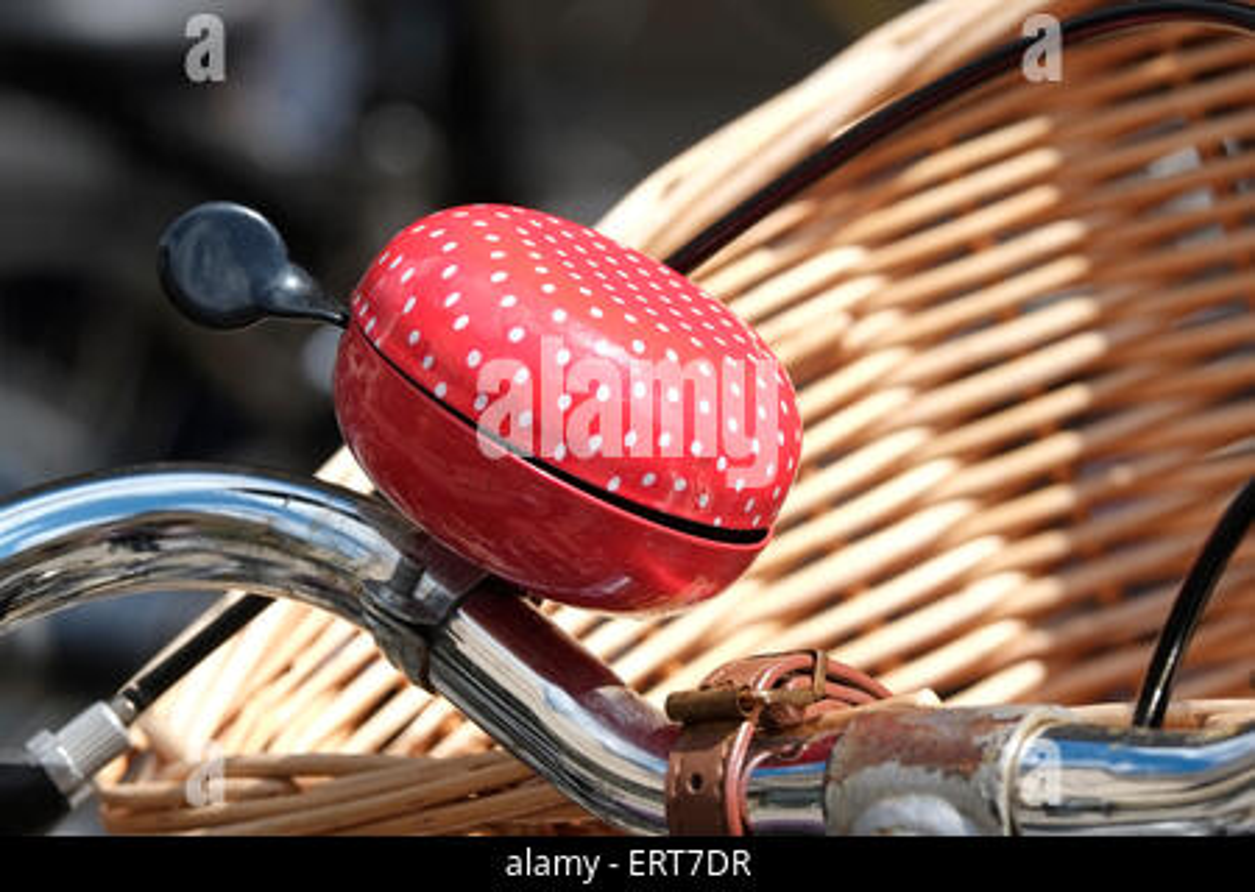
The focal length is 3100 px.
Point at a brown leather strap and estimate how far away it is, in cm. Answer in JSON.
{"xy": [737, 726], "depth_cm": 45.2}
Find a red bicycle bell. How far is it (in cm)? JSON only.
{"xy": [534, 394], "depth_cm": 45.1}
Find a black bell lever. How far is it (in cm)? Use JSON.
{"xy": [238, 271], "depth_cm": 48.2}
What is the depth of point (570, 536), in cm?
46.1
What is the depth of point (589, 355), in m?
0.452
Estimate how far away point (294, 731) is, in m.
0.622
